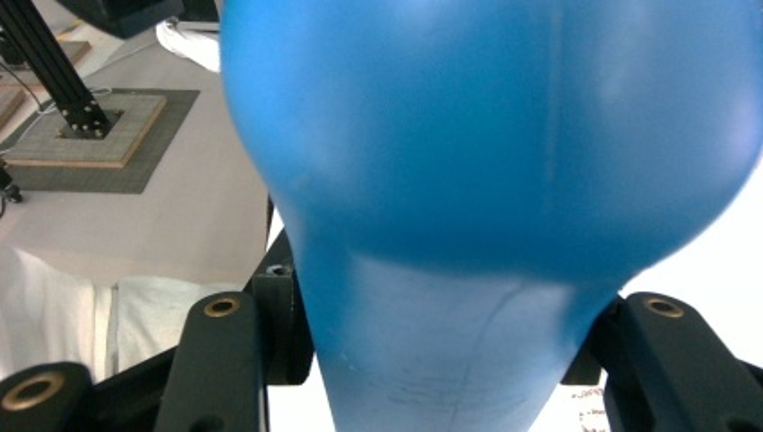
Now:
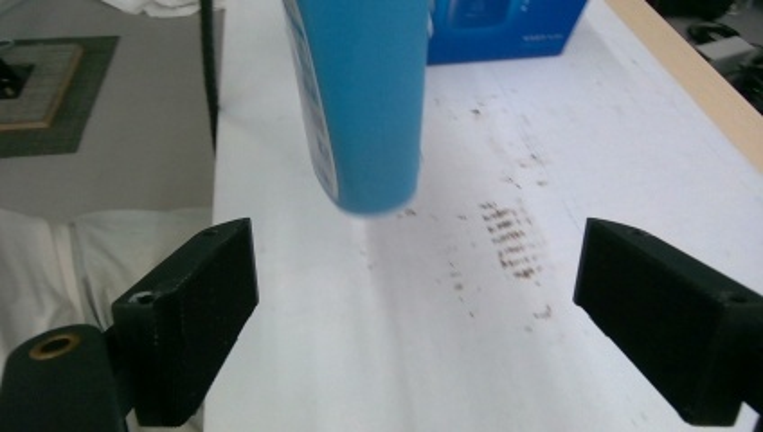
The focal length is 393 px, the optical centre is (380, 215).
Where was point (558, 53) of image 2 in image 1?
hidden
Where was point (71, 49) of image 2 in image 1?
[157, 99]
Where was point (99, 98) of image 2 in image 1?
[172, 144]
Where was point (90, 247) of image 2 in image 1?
[127, 318]
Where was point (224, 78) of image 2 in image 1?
hidden
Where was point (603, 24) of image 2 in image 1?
hidden
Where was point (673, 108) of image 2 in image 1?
out of view
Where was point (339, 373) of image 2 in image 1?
out of view
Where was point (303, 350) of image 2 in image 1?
out of view
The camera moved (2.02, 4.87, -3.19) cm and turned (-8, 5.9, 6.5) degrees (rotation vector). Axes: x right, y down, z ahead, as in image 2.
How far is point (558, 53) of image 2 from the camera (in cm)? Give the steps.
Same point in image 1: hidden, so can't triangulate
Depth ~ 45.3 cm
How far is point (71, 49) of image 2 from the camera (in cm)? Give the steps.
Same point in image 1: (157, 99)
Lens distortion: small
Corrected for the turn = (157, 99) rotated by (8, -5.9, -6.5) degrees = (70, 58)
Shift in y = 58 - 49 = 9 px, too small to triangulate
Depth ~ 142.5 cm
